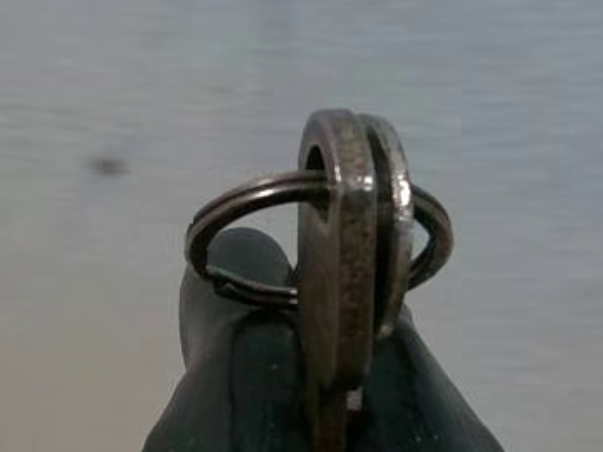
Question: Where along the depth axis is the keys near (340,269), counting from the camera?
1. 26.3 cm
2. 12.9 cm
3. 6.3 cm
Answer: 3

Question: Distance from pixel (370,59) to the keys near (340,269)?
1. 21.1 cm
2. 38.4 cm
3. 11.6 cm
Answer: 3

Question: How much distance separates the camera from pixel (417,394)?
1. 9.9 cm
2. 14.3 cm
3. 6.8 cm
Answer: 3

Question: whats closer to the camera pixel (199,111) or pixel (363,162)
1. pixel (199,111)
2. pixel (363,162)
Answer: 2

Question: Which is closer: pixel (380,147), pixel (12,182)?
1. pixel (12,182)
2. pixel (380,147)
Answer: 2

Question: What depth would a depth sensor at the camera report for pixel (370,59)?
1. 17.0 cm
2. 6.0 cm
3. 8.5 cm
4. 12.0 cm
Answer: 1

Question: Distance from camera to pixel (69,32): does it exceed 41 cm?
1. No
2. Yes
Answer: 1

